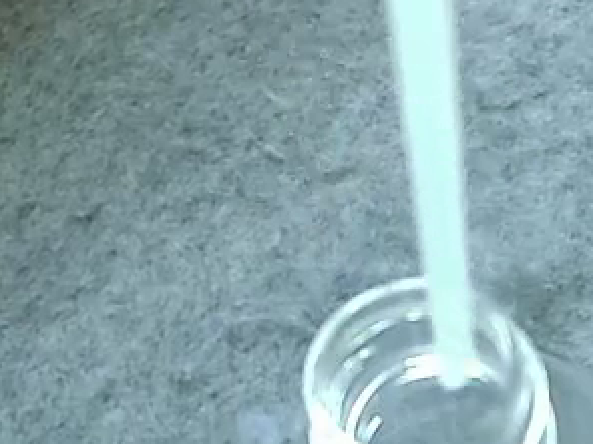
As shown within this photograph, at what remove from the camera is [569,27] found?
0.310m

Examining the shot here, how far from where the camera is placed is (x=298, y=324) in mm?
264

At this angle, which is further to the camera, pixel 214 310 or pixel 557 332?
pixel 214 310

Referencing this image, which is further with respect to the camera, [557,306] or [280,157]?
[280,157]

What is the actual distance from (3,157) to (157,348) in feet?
0.386

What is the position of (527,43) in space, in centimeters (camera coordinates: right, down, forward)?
(7.8, -6.0, 31.1)

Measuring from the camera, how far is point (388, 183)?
288 millimetres

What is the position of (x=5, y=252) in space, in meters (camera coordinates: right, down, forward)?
(-0.099, 0.011, 0.316)

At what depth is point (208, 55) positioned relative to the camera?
0.352 meters

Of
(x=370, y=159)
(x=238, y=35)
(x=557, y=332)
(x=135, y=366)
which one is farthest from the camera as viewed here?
(x=238, y=35)

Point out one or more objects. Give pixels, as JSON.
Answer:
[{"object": "clear bottle", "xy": [429, 422]}]

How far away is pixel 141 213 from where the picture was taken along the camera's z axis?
310mm

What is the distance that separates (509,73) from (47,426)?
7.27 inches

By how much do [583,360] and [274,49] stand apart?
0.560 feet

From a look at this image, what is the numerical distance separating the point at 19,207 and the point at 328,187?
0.373ft

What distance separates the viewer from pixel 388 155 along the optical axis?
0.972 feet

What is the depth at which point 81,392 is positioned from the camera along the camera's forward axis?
10.62 inches

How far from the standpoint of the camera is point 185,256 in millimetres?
293
